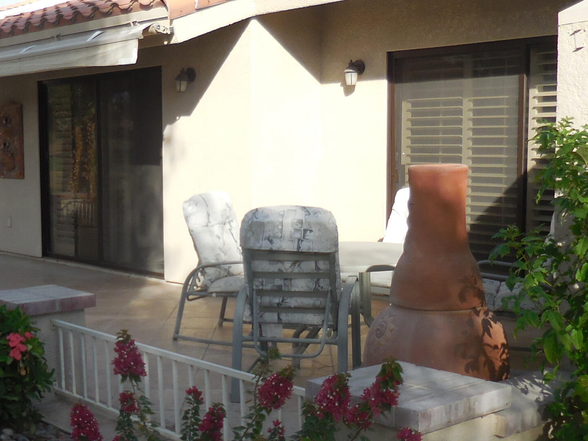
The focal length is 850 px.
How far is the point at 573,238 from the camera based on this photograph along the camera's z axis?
375cm

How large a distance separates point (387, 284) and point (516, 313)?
298cm

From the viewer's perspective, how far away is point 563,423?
3.67m

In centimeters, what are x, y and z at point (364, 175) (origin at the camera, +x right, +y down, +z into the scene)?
(69, -45, 869)

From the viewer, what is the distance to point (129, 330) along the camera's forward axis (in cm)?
700

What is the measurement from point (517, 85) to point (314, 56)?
86.8 inches

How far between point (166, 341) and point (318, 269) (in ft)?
5.65

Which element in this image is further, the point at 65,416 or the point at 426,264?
the point at 65,416

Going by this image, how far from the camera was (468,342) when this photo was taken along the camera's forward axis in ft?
13.0

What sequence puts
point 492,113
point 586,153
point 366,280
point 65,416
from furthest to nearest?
1. point 492,113
2. point 366,280
3. point 65,416
4. point 586,153

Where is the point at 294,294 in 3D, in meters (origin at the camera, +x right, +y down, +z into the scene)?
(0.00, 0.46, 5.29)

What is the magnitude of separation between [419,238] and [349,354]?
201 cm

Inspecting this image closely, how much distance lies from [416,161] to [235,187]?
1.76m

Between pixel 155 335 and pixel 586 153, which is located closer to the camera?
pixel 586 153

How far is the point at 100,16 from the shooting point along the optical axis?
8.30 metres

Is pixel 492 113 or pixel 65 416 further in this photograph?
pixel 492 113

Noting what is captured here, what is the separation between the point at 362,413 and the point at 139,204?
7.22 meters

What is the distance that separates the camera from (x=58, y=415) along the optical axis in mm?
4973

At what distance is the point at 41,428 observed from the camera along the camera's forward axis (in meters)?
4.83

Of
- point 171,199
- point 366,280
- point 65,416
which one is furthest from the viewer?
point 171,199

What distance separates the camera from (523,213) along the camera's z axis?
766cm

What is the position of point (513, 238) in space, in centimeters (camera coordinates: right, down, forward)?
(89, 7, 365)

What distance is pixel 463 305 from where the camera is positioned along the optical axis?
4.05 m
